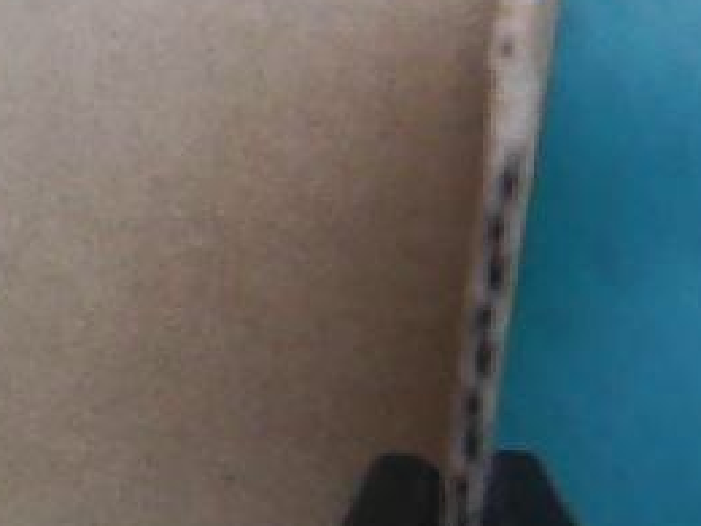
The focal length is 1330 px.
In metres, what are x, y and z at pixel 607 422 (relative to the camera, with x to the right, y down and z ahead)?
(0.030, 0.019, 0.156)

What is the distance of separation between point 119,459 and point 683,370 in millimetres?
66

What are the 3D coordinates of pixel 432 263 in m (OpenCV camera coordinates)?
(0.009, 0.000, 0.148)

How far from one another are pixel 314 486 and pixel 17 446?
0.034 meters

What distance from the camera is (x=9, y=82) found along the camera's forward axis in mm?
146

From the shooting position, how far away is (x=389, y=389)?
154 millimetres

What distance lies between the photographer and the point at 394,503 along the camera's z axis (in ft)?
0.352

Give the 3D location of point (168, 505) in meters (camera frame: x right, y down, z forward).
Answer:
(-0.021, 0.028, 0.160)

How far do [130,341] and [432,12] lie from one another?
0.050m

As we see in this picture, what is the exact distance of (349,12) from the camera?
140 millimetres

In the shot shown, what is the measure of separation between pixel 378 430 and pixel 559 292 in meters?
0.026

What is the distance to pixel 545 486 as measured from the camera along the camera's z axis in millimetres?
111

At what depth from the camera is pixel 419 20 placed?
14.0cm

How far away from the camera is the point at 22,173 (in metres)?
0.148

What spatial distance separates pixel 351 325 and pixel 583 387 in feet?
0.092

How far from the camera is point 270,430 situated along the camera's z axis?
0.155 metres

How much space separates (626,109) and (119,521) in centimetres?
7.6

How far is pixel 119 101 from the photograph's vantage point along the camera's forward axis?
0.145 metres
